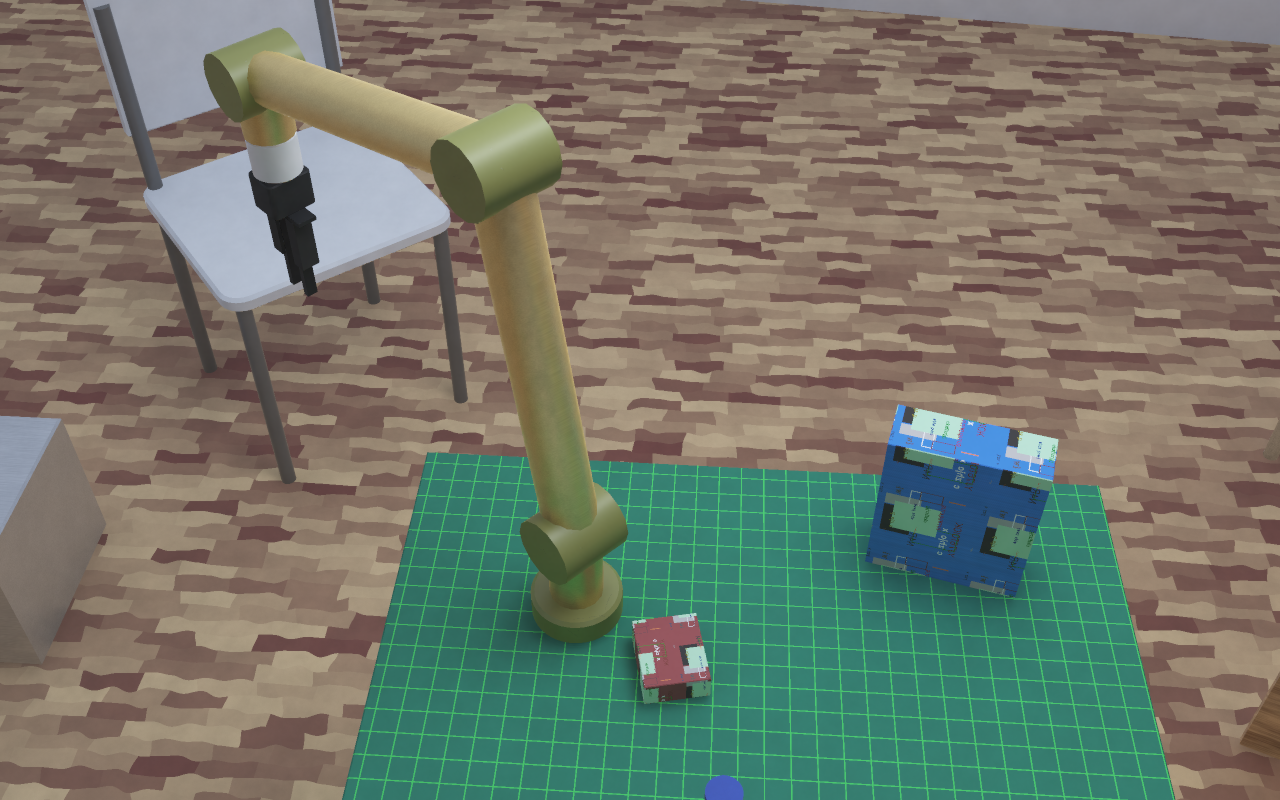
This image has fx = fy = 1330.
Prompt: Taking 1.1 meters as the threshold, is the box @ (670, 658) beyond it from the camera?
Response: Yes

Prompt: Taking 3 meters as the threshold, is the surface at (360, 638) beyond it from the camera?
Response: No

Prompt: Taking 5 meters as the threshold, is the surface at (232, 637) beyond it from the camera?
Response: No

